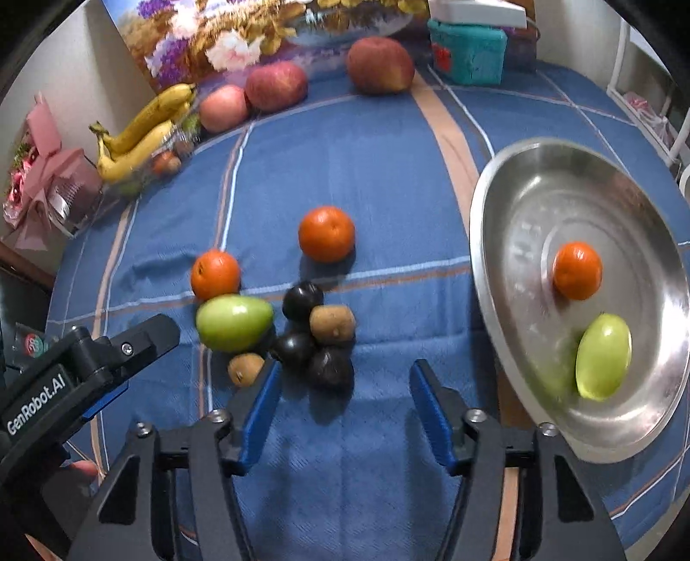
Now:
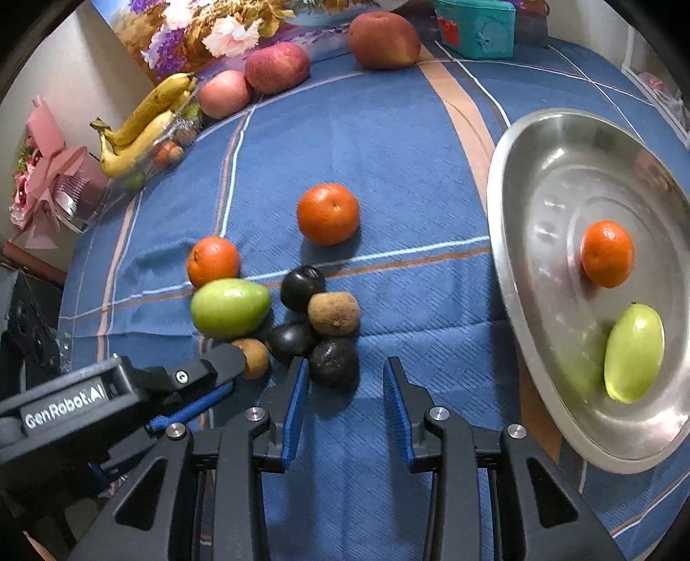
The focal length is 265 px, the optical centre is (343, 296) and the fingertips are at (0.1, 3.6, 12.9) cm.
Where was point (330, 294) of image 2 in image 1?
[330, 307]
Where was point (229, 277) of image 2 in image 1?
[233, 292]
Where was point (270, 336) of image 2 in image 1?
[274, 346]
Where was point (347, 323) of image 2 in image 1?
[345, 333]
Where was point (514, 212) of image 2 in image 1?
[493, 236]
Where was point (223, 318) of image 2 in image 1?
[229, 332]
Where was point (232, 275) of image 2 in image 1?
[235, 289]
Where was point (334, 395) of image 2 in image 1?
[332, 397]
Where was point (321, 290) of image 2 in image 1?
[319, 303]
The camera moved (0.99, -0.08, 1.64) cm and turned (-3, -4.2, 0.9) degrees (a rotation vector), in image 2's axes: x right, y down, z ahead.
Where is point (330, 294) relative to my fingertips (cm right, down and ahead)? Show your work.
In image 1: (330, 307)
Lens distortion: small
Corrected for the turn = (330, 307) rotated by (3, 4.2, -0.9) degrees = (350, 293)
Shift in x = 350 - 330 = 20 px
Pixels from centre = 350 - 343 = 7 px
Depth = (focal length * move right - pixels from centre * move ahead) / shift = (265 * 0.99 - 7 * 1.64) / 20 = (262.35 - 11.48) / 20 = 250.87 / 20 = 12.5 cm
Right of the camera = (x - centre x) * depth / focal length = (330 - 343) * 12.5 / 265 = -0.6 cm
Down from the camera = (y - centre y) * depth / focal length = (294 - 296) * 12.5 / 265 = -0.1 cm
From the fingertips = (right, down, depth) - fingertips = (-0.6, -0.1, 12.5) - (0.1, 3.6, 12.9) = (-0.7, -3.7, -0.4) cm
Between the fingers? no
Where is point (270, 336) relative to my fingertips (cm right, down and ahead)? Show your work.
In image 1: (274, 346)
Lens distortion: small
Corrected for the turn = (274, 346) rotated by (3, 4.2, -0.9) degrees = (296, 332)
Shift in x = 296 - 270 = 26 px
Pixels from centre = 296 - 343 = -47 px
Depth = (focal length * move right - pixels from centre * move ahead) / shift = (265 * 0.99 - (-47) * 1.64) / 26 = (262.35 - (-77.08)) / 26 = 339.43 / 26 = 13.1 cm
Right of the camera = (x - centre x) * depth / focal length = (270 - 343) * 13.1 / 265 = -3.6 cm
Down from the camera = (y - centre y) * depth / focal length = (336 - 296) * 13.1 / 265 = 2.0 cm
From the fingertips = (right, down, depth) - fingertips = (-3.6, 2.0, 13.1) - (0.1, 3.6, 12.9) = (-3.7, -1.6, 0.2) cm
Between the fingers? maybe
